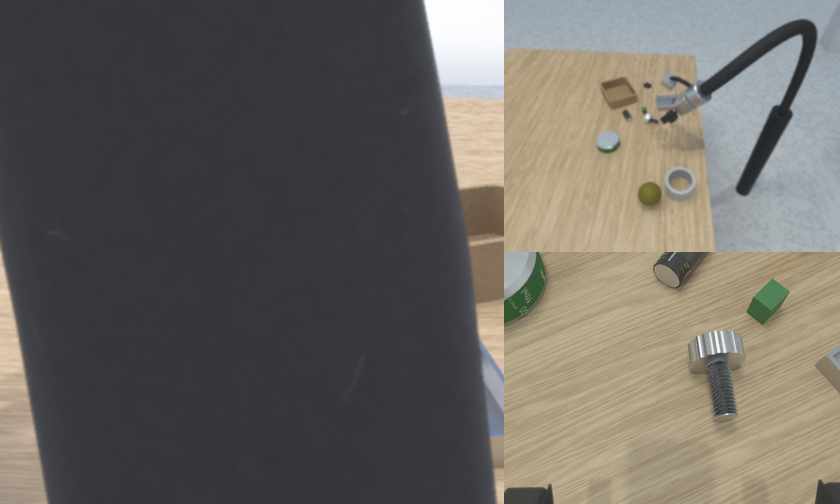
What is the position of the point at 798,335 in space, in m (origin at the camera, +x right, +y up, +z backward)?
(0.097, 0.033, -0.291)

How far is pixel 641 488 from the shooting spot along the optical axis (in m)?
0.246

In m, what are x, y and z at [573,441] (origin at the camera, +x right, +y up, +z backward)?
(-0.069, -0.044, -0.254)

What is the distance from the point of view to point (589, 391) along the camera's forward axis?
26.7cm

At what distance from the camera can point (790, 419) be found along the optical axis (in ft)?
0.879

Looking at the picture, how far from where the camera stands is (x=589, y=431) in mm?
257

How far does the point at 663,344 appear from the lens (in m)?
0.283

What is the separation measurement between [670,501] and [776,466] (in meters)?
0.076

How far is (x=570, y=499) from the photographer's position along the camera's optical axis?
0.790 ft

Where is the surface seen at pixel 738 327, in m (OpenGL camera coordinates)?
(0.051, 0.040, -0.291)

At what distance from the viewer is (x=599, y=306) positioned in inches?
11.47

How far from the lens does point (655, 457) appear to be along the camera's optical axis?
0.253 m

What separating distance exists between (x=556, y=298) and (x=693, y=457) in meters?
0.163

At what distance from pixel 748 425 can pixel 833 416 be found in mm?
62

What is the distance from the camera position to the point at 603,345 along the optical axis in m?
0.280

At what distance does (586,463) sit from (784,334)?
0.176 m
